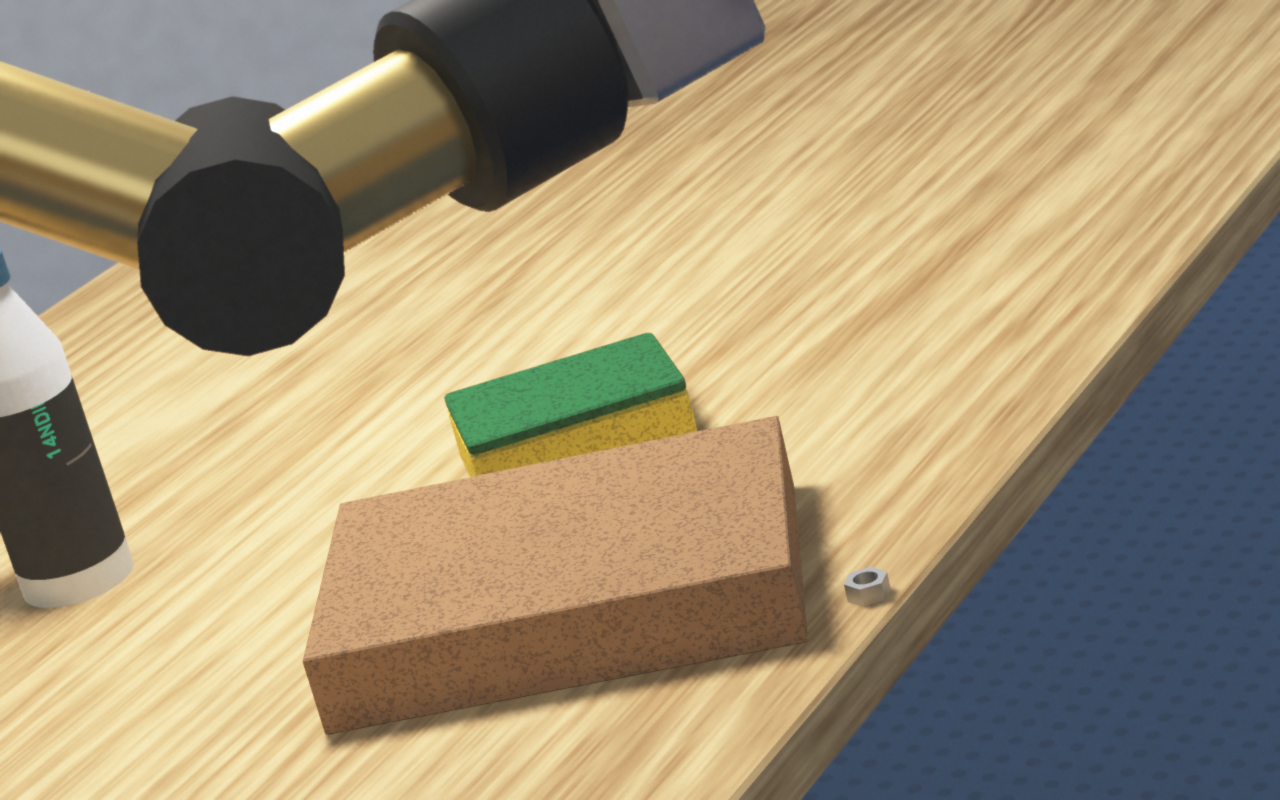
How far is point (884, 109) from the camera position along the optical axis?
171.4 cm

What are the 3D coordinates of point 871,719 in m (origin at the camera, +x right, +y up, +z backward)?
(0.232, -0.320, -2.901)

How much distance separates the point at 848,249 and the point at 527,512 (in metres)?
0.353

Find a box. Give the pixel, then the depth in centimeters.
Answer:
(558,576), 117.5 centimeters

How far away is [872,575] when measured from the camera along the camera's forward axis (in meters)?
1.179

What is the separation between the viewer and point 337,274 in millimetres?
832

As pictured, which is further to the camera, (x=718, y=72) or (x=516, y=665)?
(x=718, y=72)

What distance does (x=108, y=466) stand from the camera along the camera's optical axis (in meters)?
1.484

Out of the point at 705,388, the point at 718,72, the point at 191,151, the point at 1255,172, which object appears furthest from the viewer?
the point at 718,72

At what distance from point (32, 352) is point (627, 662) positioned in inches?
12.99

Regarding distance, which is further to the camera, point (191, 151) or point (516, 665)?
point (516, 665)

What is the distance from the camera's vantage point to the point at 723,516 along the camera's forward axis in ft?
3.907

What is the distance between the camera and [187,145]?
839 millimetres

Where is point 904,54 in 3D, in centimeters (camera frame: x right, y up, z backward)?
(16.4, 21.5, -179.9)

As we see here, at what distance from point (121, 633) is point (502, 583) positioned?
217 millimetres

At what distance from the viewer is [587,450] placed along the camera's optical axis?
133.4cm

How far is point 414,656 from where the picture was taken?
1.158 meters

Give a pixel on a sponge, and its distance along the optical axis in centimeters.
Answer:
[571, 407], 133.2 centimeters

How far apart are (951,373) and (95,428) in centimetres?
47.1
